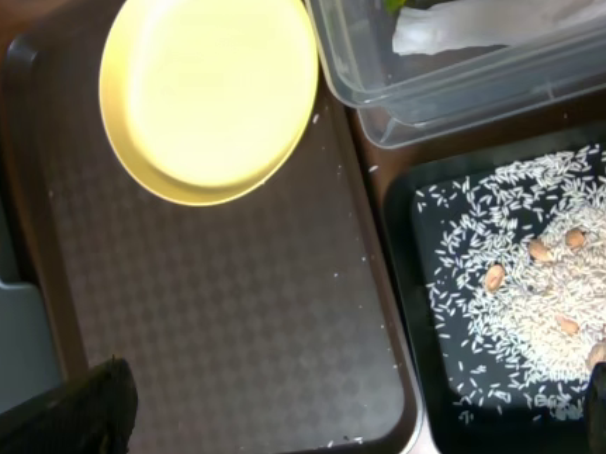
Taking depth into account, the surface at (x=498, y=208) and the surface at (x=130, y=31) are 312 millimeters apart.
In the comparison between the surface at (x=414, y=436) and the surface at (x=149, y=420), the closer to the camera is the surface at (x=414, y=436).
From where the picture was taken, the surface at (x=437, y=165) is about 294 millimeters away.
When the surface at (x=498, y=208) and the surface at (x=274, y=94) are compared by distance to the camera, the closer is the surface at (x=498, y=208).
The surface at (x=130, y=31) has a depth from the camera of 378 millimeters.
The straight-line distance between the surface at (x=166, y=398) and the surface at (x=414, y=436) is 206 millimeters.
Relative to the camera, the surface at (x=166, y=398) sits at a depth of 387 millimeters.
